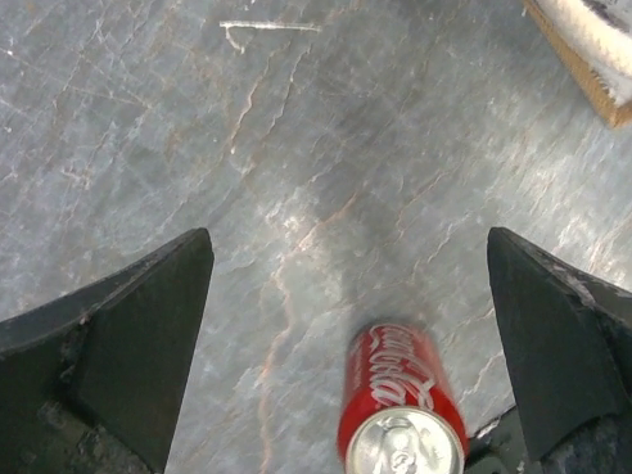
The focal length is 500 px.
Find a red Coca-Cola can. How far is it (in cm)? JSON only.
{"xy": [402, 425], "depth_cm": 23.2}
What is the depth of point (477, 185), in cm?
34.2
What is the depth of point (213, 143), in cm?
34.5
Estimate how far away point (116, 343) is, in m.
0.089
